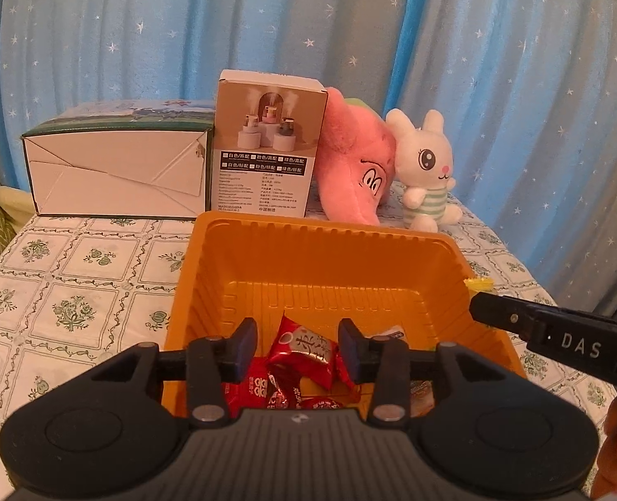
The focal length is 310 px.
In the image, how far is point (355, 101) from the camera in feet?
1.432

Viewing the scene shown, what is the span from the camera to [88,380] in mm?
60

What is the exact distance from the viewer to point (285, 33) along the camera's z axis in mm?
526

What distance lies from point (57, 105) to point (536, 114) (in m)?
1.314

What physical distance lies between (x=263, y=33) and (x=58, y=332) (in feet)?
2.079

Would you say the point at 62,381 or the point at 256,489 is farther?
the point at 62,381

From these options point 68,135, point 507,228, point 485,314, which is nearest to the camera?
point 485,314

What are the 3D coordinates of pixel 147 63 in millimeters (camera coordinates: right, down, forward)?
(-366, -432, 543)

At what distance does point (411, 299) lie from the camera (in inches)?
13.21

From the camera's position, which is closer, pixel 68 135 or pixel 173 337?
pixel 173 337

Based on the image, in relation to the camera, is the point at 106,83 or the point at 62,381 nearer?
the point at 62,381

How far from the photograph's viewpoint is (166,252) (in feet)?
1.074

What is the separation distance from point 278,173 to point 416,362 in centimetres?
34.3

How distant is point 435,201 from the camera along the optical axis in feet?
1.424

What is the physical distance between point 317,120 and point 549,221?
750 millimetres

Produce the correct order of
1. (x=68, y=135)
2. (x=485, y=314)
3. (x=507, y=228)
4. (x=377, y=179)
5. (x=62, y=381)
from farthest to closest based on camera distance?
(x=507, y=228), (x=377, y=179), (x=68, y=135), (x=62, y=381), (x=485, y=314)

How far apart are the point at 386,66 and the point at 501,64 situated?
32.1 cm

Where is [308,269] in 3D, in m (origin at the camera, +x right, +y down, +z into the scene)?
(0.000, 0.020, 0.314)

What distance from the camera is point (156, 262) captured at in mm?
313

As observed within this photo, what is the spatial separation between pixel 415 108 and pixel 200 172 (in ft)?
1.486

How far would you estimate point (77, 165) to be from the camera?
0.304 meters

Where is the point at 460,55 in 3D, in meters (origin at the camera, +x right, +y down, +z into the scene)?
(0.312, -0.395, 0.479)

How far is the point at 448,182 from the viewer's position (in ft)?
1.495
